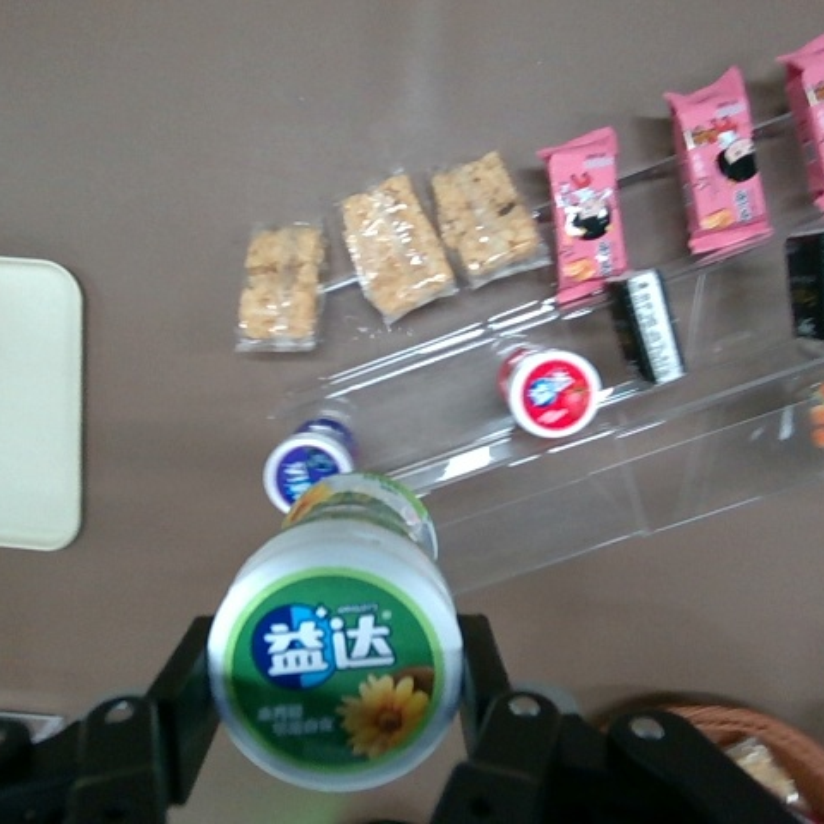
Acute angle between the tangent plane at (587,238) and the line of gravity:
86°
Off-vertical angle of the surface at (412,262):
65°
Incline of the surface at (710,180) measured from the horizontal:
5°
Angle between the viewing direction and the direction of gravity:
9°
